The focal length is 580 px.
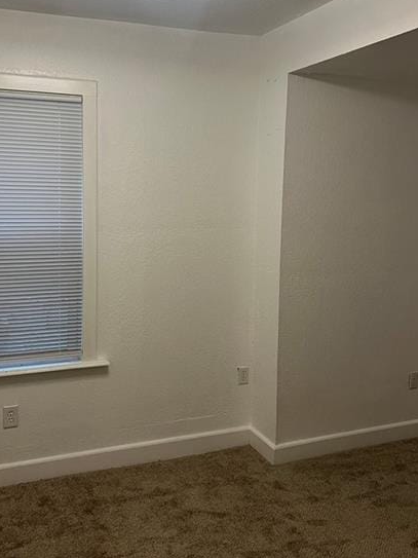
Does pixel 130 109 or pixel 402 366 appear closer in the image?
pixel 130 109

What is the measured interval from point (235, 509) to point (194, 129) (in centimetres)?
203

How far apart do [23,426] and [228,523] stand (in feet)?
3.90

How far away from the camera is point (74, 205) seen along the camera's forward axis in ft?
10.2

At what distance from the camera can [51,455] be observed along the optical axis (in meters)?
3.22

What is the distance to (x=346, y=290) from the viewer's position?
3.54 m

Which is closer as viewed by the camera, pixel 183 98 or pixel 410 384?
pixel 183 98

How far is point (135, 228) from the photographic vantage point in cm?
324

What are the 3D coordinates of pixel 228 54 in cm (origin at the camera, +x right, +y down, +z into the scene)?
(11, -131, 331)

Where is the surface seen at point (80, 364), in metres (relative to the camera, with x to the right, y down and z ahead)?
(-0.71, 0.47, 3.21)

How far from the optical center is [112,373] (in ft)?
10.9

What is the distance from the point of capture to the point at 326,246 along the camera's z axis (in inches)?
135

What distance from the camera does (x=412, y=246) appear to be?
3717mm

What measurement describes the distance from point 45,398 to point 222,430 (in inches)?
43.6

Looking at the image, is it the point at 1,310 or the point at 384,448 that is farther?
the point at 384,448

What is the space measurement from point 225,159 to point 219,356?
1.18 meters

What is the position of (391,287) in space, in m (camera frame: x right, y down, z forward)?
(1.15, 0.05, 3.69)

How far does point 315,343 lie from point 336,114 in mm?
1344

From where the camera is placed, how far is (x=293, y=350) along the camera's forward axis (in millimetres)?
3430

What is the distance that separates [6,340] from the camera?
3.07 m

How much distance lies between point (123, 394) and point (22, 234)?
3.52ft
